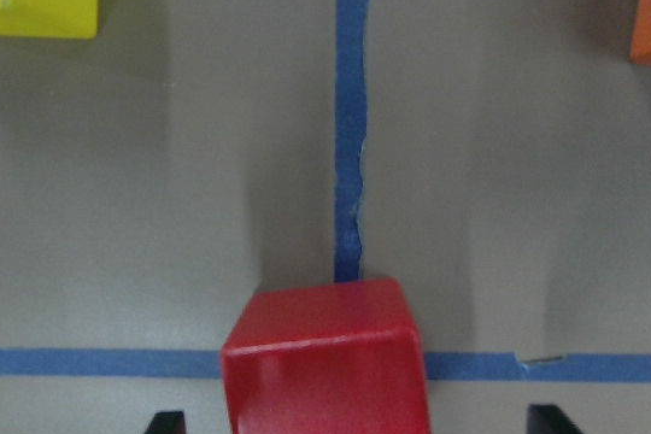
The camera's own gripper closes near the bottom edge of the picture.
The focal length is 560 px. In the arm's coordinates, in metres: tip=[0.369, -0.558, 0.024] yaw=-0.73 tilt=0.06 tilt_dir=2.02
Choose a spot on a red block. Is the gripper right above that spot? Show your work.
Red block: at (323, 362)
Spot straight below the gripper: (352, 420)
Error right in the picture ≈ -0.006 m
Error up in the picture ≈ 0.025 m
Picture right, in the arm's axes = (cos(yaw), sin(yaw)) = (cos(-0.73), sin(-0.73)) = (0.745, -0.667)
Picture up, in the arm's axes = (-sin(yaw), cos(yaw)) = (0.667, 0.745)
Move = error right × picture right + error up × picture up = -0.006 × (0.745, -0.667) + 0.025 × (0.667, 0.745) = (0.012, 0.023) m
Goal = tip + move = (0.369, -0.558) + (0.012, 0.023) = (0.381, -0.535) m
Distance to move = √(0.012² + 0.023²) = 0.026 m
Lined up (within 0.02 m)? 0.026 ≥ 0.02, so no
